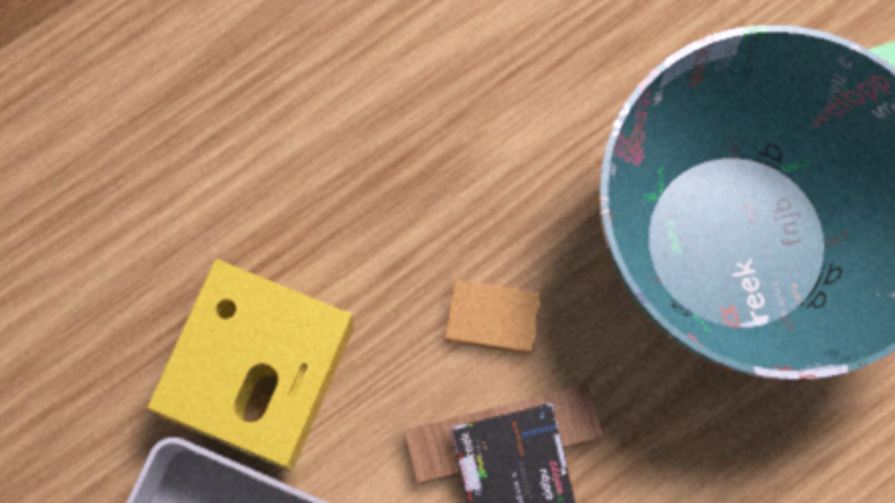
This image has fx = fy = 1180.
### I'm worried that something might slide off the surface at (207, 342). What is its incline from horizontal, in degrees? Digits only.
0

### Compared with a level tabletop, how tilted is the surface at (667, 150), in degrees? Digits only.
57

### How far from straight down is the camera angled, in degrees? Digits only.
15

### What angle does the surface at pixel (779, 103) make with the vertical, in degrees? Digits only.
29

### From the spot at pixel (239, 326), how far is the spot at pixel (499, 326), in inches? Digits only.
6.6

